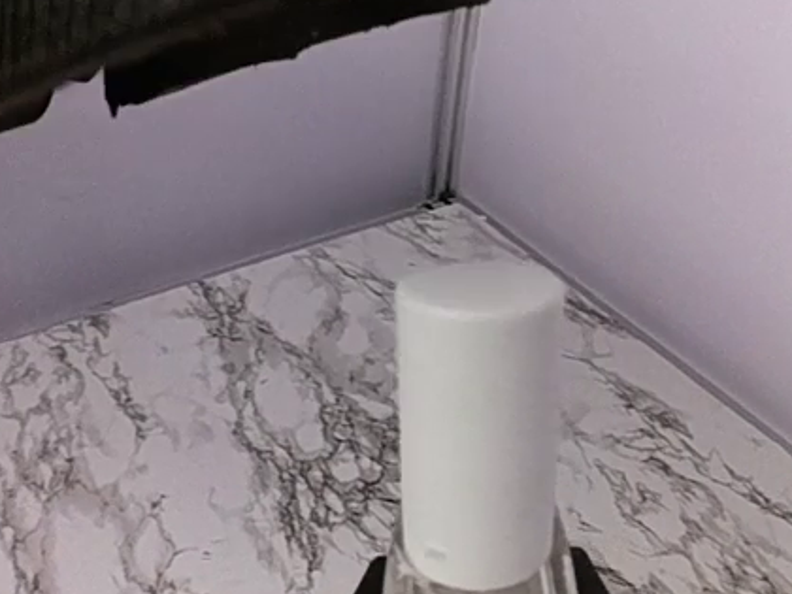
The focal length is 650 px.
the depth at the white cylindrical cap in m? Roughly 0.056m from the viewpoint.
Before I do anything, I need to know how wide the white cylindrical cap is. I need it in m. About 0.016m, judging by the image.
